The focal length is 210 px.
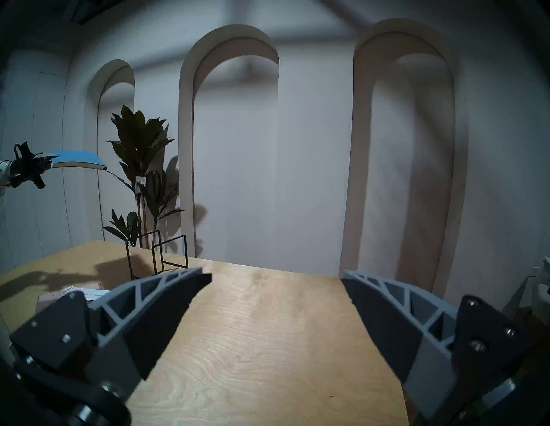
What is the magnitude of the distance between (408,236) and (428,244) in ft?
0.575

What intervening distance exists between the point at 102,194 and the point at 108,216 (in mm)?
257

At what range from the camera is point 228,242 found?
1.860m

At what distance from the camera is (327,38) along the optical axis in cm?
122.6

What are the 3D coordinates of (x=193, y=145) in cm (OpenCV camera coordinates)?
(-68.6, -60.1, 178.1)

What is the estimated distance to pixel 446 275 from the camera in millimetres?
1328

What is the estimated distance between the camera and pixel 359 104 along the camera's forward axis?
1.429 m

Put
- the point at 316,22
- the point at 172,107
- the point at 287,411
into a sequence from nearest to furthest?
the point at 287,411 < the point at 316,22 < the point at 172,107

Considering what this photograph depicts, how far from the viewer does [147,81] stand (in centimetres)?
157.4

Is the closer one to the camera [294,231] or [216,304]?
[216,304]

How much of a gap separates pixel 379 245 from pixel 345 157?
74.1 centimetres

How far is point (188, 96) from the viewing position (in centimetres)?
163.0

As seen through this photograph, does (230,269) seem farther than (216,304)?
Yes

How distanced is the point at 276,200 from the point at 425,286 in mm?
1370

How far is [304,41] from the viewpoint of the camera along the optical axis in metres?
1.263

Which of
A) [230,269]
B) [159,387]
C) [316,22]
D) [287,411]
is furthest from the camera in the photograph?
[316,22]

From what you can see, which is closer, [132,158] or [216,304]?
[216,304]

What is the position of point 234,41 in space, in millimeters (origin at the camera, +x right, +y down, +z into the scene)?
(-307, -1419, 1542)

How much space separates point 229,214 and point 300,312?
4.618 feet

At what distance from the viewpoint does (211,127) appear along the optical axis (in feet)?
5.629

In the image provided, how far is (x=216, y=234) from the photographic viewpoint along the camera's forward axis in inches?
73.76

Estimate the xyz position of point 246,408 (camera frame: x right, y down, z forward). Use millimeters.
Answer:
(-37, 281, 259)

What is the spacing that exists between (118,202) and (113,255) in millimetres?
1680
